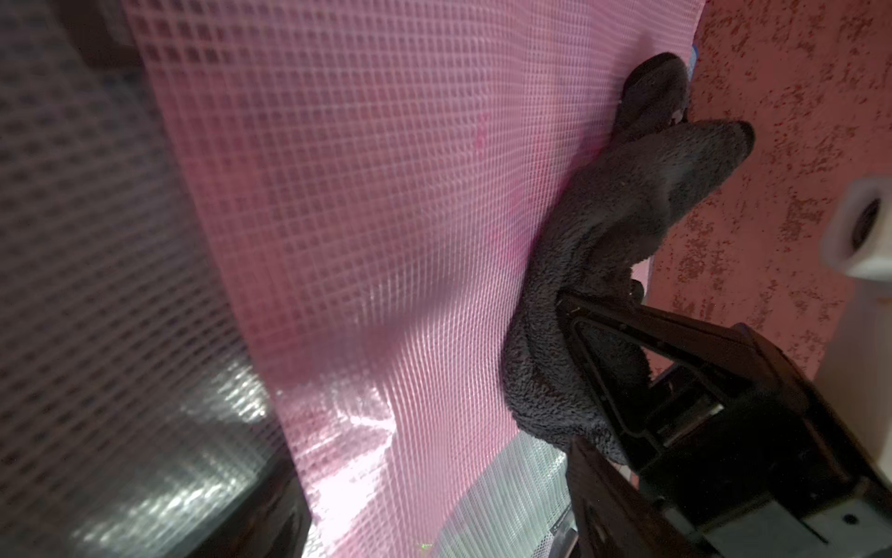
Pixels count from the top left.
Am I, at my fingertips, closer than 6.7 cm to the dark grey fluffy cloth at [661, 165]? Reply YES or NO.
NO.
